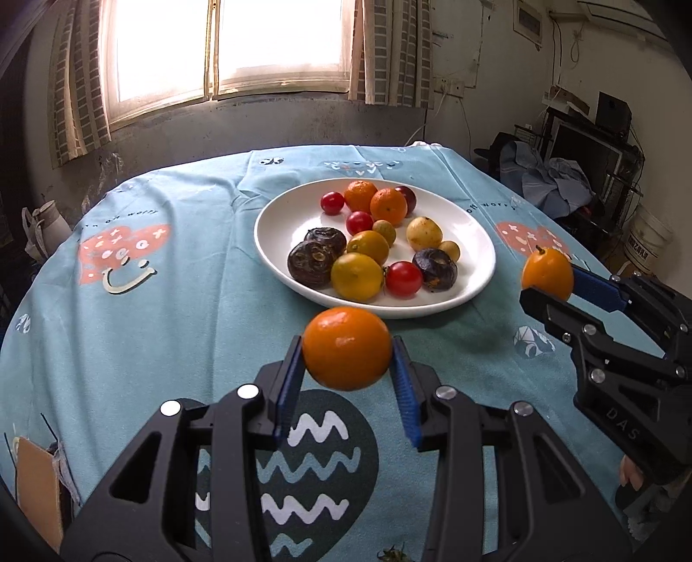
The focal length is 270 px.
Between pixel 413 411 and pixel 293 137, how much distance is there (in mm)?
1104

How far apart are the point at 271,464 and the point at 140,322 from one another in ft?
0.543

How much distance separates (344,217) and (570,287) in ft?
0.878

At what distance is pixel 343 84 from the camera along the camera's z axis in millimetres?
861

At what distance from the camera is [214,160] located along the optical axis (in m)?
0.530

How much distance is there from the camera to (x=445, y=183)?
43.1 cm

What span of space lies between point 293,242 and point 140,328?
0.180 metres

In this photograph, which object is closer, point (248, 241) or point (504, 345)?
point (504, 345)

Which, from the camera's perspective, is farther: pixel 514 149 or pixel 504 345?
pixel 514 149

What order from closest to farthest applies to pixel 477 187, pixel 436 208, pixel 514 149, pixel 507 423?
pixel 507 423 → pixel 436 208 → pixel 477 187 → pixel 514 149

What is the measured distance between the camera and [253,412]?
0.071 meters

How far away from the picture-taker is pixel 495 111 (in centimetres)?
103.8

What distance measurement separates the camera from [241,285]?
0.765 ft

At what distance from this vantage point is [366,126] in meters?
1.006

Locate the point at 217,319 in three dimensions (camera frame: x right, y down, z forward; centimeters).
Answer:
(-10.7, 3.8, 20.0)

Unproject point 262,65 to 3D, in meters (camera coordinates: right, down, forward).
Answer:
(-0.322, -0.808, 0.749)

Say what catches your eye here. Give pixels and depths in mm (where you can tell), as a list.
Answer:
- white plate [476, 281]
- mandarin [347, 348]: 98 mm

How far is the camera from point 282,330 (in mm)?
200
